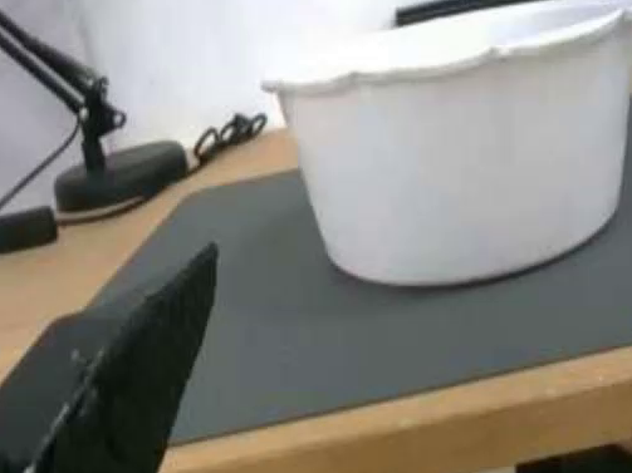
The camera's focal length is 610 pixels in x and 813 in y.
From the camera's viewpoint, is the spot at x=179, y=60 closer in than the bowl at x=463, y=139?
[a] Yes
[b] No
[b] No
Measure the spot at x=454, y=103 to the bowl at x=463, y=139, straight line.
1.5 cm.
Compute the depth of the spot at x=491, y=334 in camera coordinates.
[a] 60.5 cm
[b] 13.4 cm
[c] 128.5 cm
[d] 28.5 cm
[d] 28.5 cm
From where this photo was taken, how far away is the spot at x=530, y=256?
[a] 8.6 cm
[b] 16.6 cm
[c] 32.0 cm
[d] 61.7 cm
[c] 32.0 cm
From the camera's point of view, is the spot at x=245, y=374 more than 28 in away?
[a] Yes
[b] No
[b] No
